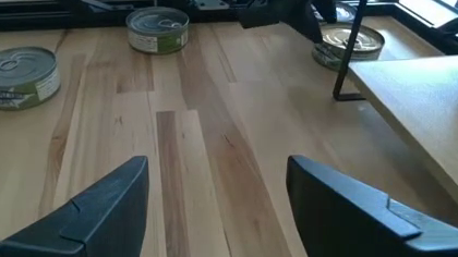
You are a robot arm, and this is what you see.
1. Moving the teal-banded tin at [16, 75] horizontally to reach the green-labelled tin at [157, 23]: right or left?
right
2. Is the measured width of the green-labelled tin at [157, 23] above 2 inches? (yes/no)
yes
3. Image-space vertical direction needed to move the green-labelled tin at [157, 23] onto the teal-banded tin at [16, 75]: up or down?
down
